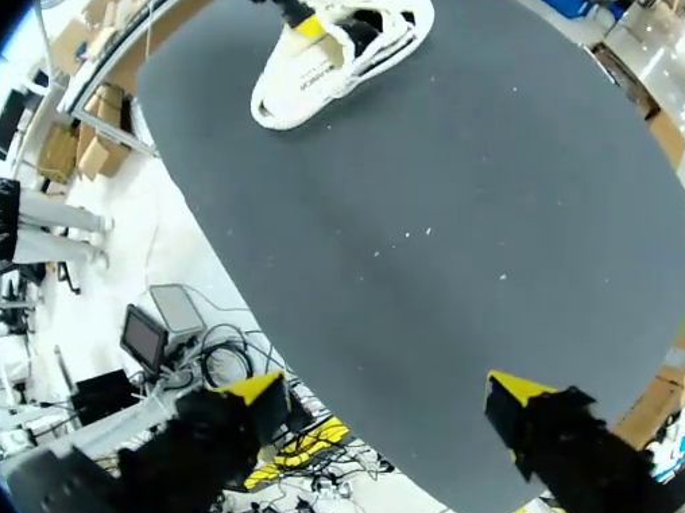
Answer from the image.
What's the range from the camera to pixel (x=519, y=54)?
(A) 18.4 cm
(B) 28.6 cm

(B) 28.6 cm

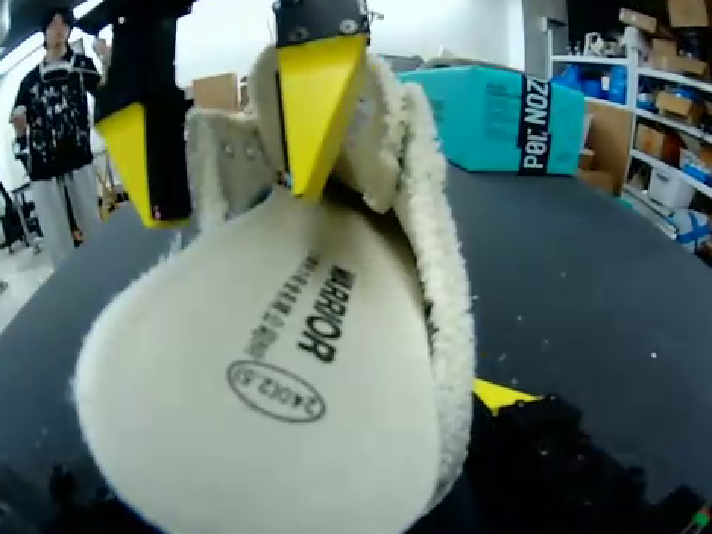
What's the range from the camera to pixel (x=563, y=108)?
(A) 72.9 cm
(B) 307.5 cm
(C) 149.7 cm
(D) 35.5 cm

(D) 35.5 cm

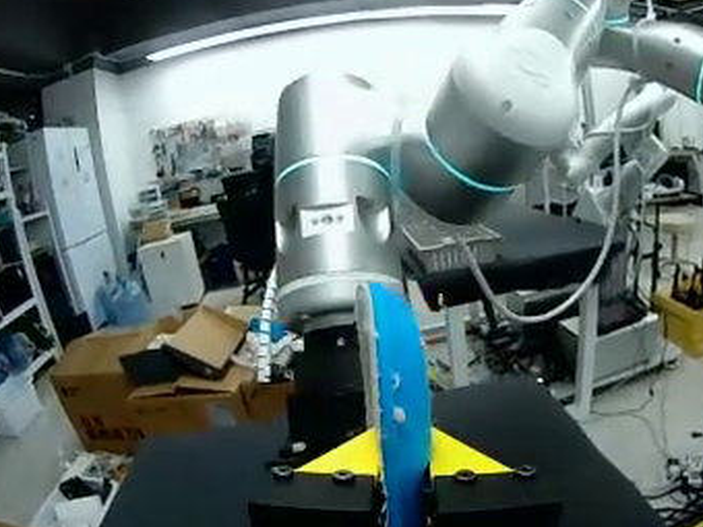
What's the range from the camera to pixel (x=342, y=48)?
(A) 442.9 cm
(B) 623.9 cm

(A) 442.9 cm

